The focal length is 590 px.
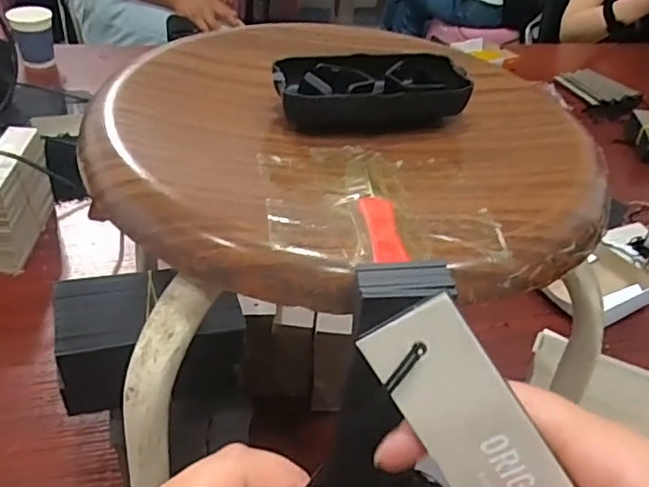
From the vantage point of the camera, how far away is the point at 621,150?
1.002 metres

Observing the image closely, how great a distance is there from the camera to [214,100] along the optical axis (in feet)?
1.117

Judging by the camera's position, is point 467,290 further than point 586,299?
No

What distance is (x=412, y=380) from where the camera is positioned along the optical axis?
0.179 metres

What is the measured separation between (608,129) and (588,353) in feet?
2.764

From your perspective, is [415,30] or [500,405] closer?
[500,405]

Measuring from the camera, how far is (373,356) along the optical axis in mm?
181

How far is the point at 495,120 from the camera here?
13.99 inches

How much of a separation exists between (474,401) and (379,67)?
23.0 cm

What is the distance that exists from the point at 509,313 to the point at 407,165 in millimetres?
360

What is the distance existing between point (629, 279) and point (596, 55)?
102.6 centimetres

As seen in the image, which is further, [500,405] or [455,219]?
[455,219]

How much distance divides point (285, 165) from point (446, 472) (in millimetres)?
171

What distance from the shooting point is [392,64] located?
347mm

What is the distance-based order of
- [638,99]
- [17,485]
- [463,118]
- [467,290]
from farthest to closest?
[638,99] → [17,485] → [463,118] → [467,290]

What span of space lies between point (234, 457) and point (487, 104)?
26.7cm

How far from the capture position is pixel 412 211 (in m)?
0.269

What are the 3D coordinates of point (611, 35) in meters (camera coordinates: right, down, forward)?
(0.718, -0.519, 1.472)

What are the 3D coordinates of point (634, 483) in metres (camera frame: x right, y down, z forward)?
(0.086, 0.067, 0.164)

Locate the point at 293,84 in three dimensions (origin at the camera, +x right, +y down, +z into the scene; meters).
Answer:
(-0.018, -0.093, 0.343)

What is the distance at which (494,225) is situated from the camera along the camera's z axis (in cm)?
25.7

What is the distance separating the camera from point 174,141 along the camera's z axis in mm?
293

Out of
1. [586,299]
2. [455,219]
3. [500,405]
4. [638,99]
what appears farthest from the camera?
[638,99]
